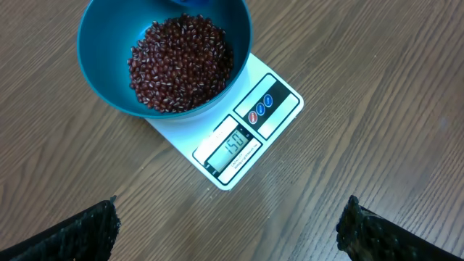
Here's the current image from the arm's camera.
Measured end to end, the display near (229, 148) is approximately 0.052 m.
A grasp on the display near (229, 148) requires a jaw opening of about 0.022 m.
